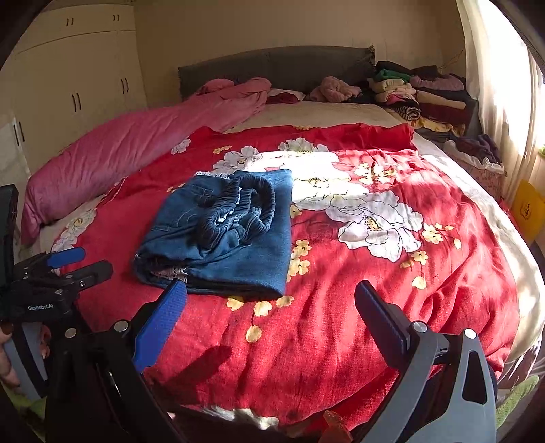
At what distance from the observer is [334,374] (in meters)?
0.138

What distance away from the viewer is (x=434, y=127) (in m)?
1.155

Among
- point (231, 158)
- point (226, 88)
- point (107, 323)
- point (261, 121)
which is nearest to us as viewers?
point (107, 323)

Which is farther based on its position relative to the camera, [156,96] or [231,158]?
[156,96]

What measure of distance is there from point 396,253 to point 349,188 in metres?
0.157

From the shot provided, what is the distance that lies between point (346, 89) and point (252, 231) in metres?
1.769

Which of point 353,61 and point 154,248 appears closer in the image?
point 154,248

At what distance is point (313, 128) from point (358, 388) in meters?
0.634

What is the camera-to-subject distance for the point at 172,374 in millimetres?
165

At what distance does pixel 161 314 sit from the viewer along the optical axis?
81 mm

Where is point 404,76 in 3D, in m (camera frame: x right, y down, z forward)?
(1.142, -1.254, 1.153)

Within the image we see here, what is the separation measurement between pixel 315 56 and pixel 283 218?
2131 millimetres

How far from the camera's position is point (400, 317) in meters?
0.071

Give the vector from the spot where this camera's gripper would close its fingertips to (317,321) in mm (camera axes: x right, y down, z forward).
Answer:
(42, 52, 43)

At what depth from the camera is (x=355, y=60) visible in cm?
146.1

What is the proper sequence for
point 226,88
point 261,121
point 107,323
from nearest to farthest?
point 107,323
point 261,121
point 226,88

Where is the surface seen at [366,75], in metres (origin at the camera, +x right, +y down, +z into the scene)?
(0.944, -1.454, 1.505)

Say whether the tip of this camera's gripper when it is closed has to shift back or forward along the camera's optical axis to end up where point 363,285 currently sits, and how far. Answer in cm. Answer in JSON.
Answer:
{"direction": "back", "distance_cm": 2.9}

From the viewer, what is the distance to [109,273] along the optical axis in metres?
0.145

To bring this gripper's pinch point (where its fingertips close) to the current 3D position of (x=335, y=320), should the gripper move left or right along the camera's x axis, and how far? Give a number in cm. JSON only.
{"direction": "right", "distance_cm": 5.8}

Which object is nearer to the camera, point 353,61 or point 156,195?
point 156,195

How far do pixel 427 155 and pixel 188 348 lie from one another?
0.722 metres

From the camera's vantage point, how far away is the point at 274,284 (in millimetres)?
193

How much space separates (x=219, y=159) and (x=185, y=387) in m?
0.468

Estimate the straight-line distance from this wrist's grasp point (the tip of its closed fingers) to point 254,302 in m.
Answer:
0.083

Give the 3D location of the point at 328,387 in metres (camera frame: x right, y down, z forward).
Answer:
(0.050, 0.139, 0.132)

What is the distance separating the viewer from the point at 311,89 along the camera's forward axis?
5.467ft
